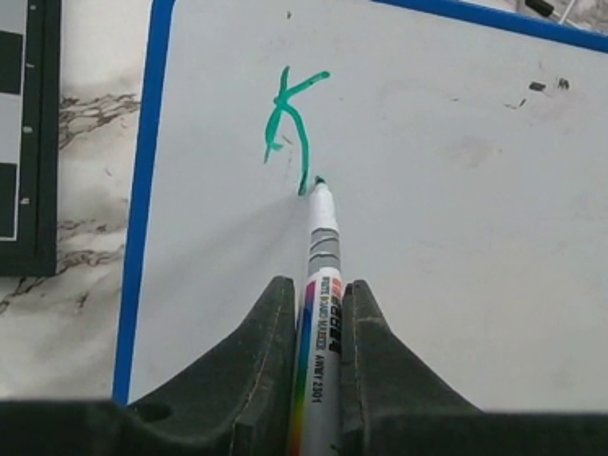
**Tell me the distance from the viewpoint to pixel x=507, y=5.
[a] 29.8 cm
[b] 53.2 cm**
b

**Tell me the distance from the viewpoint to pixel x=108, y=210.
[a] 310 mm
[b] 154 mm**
a

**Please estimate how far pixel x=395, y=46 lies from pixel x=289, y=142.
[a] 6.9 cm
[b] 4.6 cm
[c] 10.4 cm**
b

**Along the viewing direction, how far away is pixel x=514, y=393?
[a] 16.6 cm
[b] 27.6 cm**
b

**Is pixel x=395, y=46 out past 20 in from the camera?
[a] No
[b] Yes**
a

